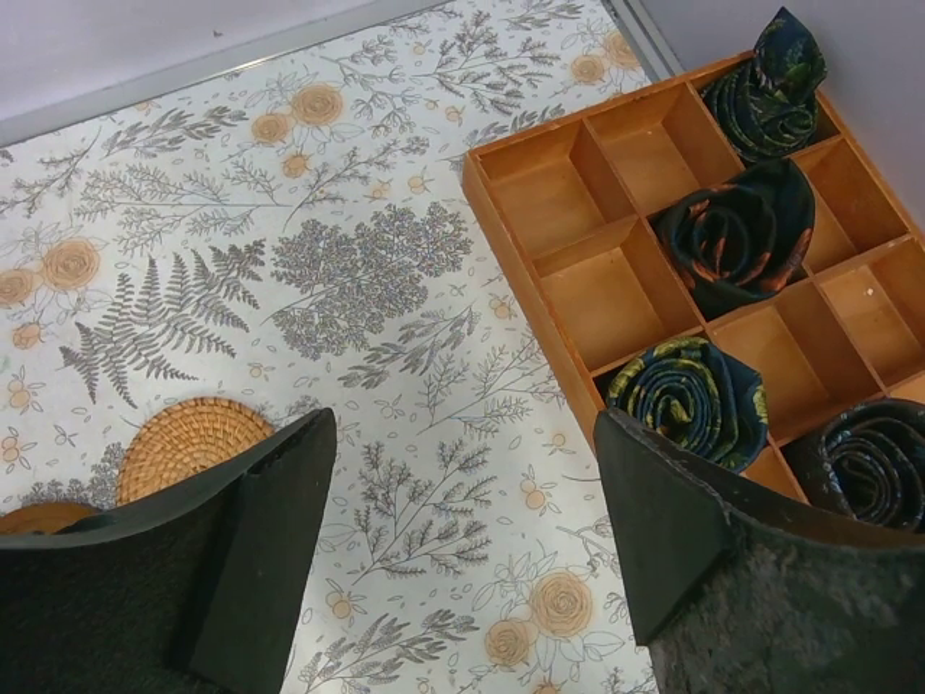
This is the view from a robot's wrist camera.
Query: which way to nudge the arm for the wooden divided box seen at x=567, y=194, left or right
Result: right
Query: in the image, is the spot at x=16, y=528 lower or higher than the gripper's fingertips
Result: lower
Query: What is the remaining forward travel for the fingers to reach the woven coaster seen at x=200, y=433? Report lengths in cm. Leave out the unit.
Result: 11.4
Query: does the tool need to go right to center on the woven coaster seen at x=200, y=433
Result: no
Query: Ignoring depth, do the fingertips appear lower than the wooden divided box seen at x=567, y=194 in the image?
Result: yes
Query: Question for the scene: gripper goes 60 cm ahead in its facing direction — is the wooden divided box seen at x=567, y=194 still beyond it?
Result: no
